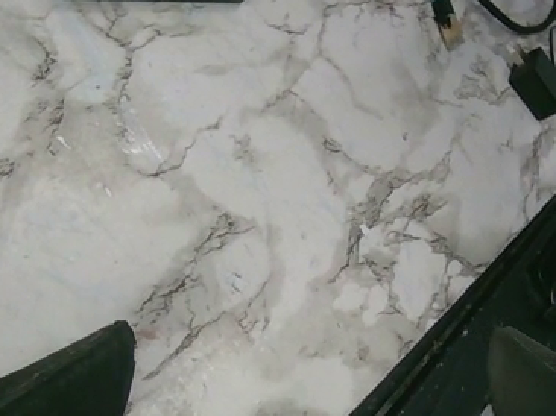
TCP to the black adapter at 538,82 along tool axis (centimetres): 35
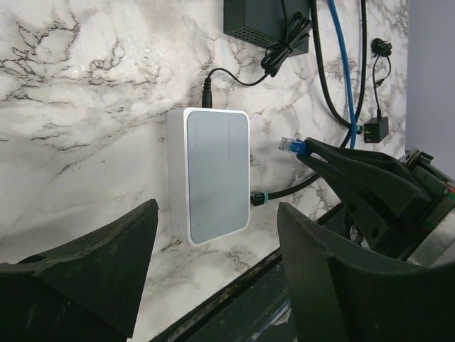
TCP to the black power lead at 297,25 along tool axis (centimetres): 19
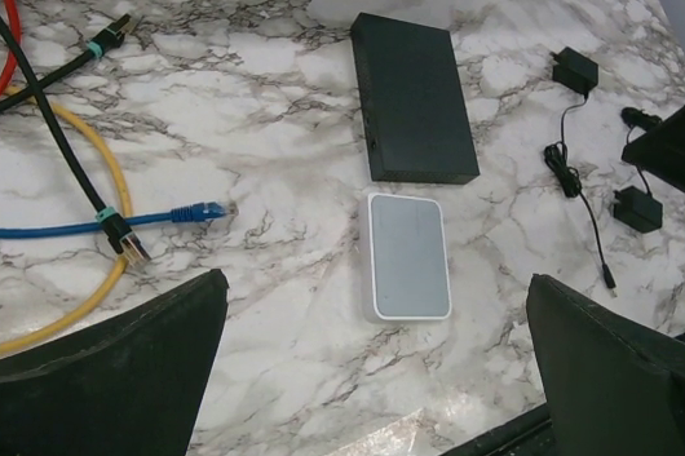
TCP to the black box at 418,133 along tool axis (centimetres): 27
